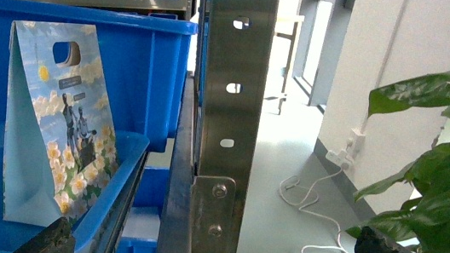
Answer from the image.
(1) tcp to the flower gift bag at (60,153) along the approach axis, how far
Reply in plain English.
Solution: Still 15 centimetres.
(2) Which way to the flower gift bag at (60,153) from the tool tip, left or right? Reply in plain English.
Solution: left
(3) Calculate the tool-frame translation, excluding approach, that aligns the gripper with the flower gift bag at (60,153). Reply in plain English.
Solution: It's 11 centimetres left and 6 centimetres down.
